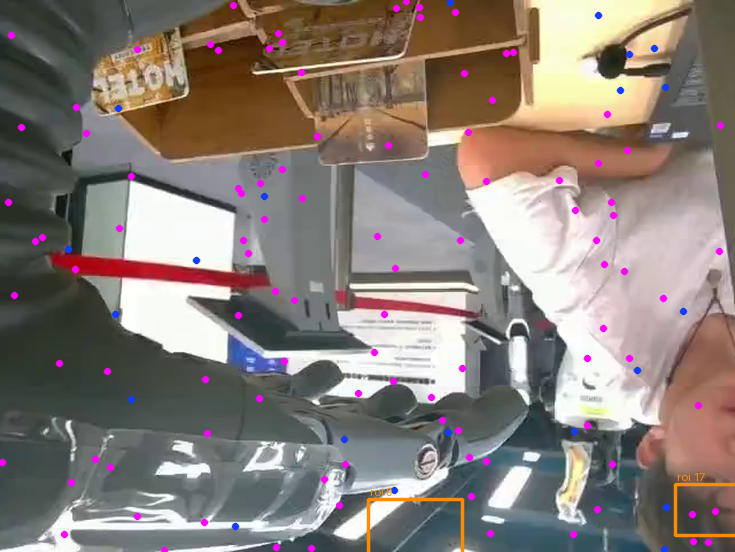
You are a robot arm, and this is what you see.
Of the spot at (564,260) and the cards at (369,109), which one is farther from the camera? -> It's the spot at (564,260).
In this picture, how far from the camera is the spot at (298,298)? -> Around 1.328 meters.
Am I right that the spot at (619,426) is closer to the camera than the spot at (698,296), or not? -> no
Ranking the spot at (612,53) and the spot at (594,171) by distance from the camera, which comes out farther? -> Looks like the spot at (594,171).
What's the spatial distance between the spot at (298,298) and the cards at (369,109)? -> 1.133 meters
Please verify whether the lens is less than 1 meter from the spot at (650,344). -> yes
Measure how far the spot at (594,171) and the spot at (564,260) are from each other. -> It's about 0.113 meters.
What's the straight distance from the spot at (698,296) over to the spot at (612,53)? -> ~0.315 meters
